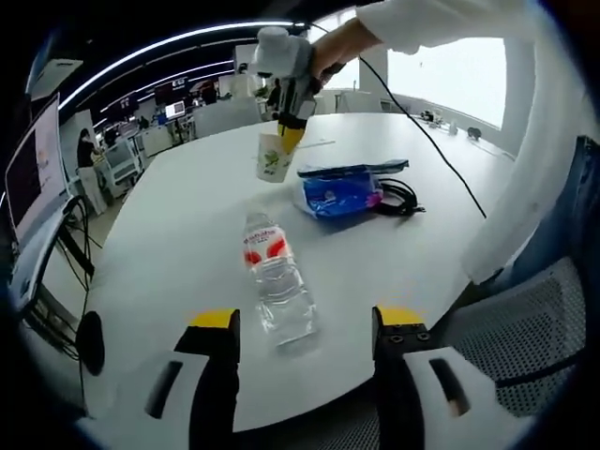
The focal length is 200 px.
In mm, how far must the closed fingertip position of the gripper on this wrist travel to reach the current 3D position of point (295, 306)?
46

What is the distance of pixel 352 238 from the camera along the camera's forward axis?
27.7cm

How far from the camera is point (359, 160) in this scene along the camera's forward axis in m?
0.502

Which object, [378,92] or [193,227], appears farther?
[378,92]

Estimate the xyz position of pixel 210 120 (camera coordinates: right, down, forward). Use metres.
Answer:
(-0.630, -0.666, 1.060)

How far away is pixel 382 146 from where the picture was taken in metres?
0.608

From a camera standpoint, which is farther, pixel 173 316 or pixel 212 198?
pixel 212 198

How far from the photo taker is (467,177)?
437 millimetres

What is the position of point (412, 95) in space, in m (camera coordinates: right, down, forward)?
(1.431, -1.708, 1.965)

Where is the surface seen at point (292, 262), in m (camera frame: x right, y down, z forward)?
(-0.013, 0.039, 0.186)

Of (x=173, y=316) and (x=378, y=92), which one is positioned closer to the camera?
(x=173, y=316)

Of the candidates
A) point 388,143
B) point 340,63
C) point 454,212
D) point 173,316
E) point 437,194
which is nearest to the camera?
point 173,316

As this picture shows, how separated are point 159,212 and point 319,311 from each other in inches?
15.90

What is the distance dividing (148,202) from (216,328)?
50.3 cm

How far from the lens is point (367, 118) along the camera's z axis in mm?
1046

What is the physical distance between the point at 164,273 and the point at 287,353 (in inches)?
8.39

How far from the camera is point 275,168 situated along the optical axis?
329mm

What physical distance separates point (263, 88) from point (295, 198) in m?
3.697

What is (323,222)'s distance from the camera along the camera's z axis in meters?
0.307

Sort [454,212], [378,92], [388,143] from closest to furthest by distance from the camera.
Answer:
[454,212]
[388,143]
[378,92]

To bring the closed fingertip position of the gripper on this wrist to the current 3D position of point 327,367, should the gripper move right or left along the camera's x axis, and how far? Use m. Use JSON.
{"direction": "right", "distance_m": 0.022}

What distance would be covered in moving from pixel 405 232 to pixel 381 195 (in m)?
0.073

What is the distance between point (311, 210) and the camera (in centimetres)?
28.4

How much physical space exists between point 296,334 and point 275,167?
0.262 m

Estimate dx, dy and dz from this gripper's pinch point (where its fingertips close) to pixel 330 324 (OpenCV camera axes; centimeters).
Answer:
(2.7, 5.4, 5.6)

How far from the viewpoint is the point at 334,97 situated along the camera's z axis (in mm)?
3207

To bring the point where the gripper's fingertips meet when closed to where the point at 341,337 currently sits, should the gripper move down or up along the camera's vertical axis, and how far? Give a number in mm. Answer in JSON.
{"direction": "down", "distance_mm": 63}
